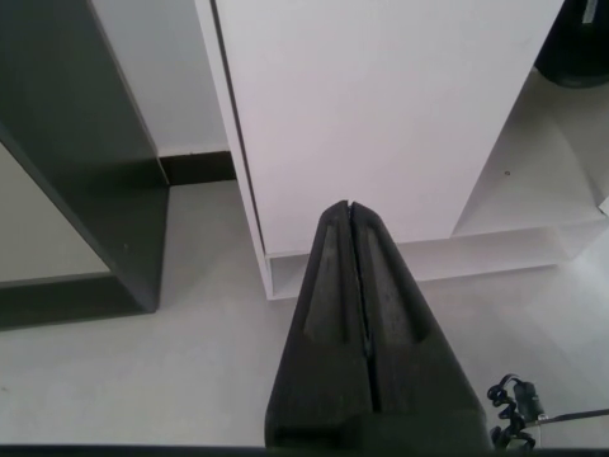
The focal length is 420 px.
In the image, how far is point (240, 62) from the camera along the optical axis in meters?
0.312

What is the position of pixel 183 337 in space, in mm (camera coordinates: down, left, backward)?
(162, 180, -619)

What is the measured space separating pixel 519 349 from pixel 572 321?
0.103 m

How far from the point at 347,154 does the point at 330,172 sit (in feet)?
0.090

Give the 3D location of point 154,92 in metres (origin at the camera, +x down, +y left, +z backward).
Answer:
(-0.207, 0.227, -0.634)

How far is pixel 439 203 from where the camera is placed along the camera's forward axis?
480mm

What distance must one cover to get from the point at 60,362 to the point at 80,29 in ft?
1.475

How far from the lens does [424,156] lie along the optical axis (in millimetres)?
415

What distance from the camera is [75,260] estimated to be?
0.496 m

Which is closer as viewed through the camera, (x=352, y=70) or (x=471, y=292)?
(x=352, y=70)

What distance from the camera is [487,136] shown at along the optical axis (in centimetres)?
40.0

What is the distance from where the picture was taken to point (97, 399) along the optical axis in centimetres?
57.3

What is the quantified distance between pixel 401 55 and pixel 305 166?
137 millimetres

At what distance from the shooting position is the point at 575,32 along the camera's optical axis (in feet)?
1.360

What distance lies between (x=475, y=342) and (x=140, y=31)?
2.115 feet

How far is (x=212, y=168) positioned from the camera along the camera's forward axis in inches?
30.21

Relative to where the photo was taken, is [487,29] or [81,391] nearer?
[487,29]

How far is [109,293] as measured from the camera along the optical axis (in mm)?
609

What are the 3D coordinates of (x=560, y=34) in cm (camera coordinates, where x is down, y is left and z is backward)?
(-19.8, -26.2, -41.4)

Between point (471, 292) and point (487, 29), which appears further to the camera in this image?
point (471, 292)

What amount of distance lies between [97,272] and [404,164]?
39.3 centimetres
